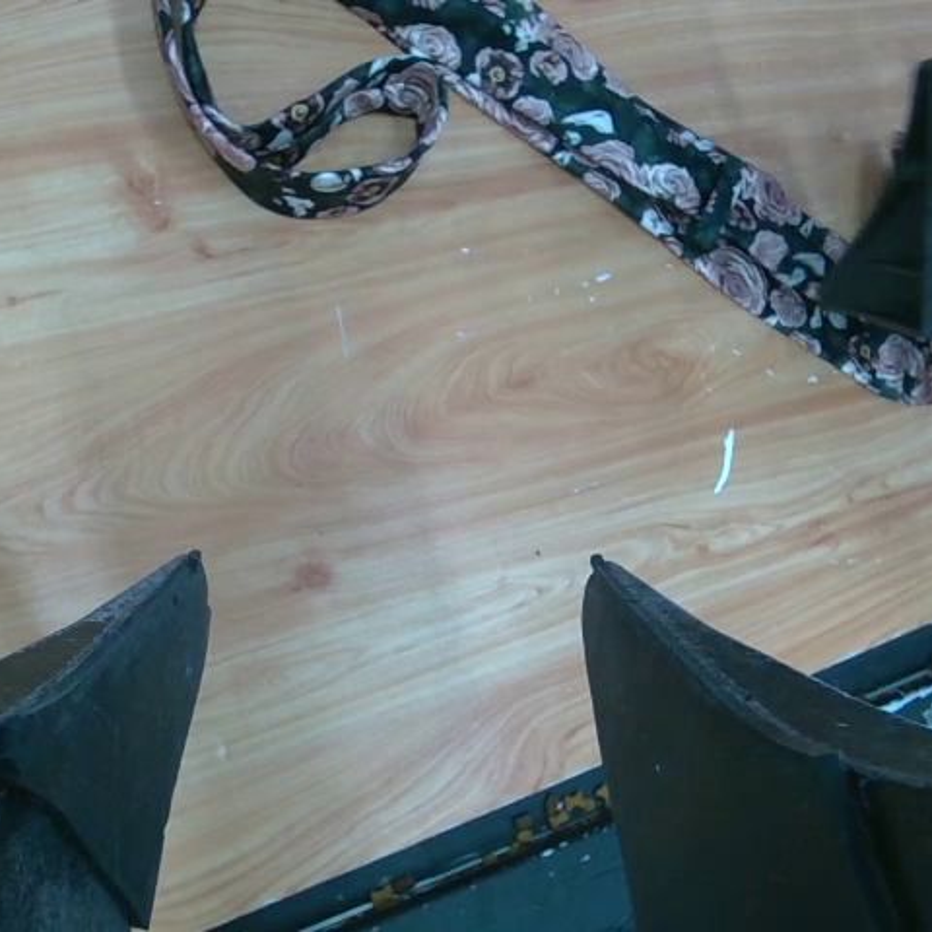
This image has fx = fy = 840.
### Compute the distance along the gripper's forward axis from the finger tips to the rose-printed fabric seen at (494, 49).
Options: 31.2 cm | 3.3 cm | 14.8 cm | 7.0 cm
31.2 cm

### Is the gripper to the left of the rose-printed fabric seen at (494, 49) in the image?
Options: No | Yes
Yes

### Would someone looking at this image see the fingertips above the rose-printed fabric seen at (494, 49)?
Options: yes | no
no

